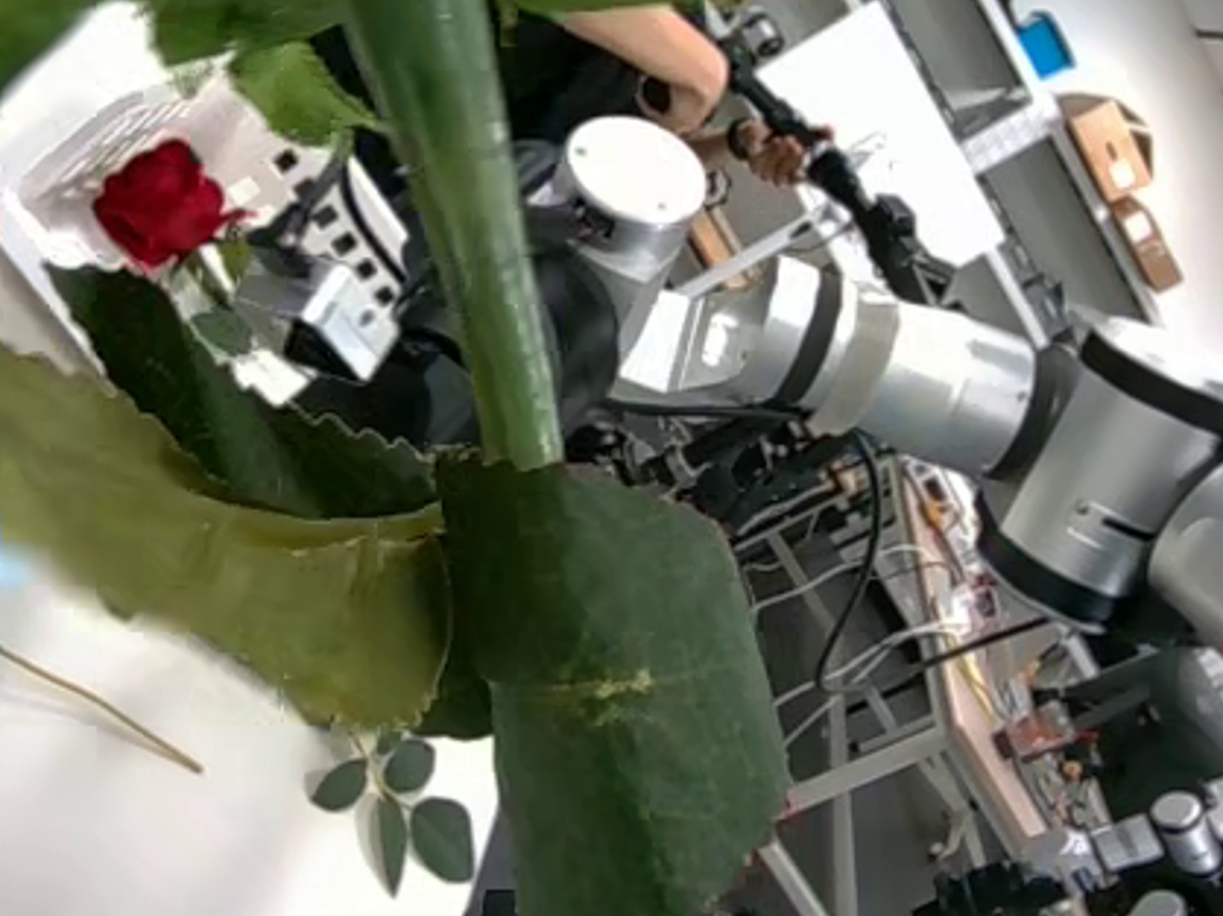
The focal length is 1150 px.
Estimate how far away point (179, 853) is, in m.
0.554
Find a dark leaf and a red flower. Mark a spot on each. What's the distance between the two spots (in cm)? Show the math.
Dark leaf: pixel (443, 835), depth ≈ 72.7 cm
Red flower: pixel (159, 206), depth ≈ 71.8 cm
Offset across the image ≈ 43.7 cm
Depth offset = 72.7 - 71.8 = 0.9 cm
Total distance = √(offset across the image² + depth offset²) = √(43.7² + 0.9²) = 43.7 cm
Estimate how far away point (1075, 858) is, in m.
2.051
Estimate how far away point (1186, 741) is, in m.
2.899
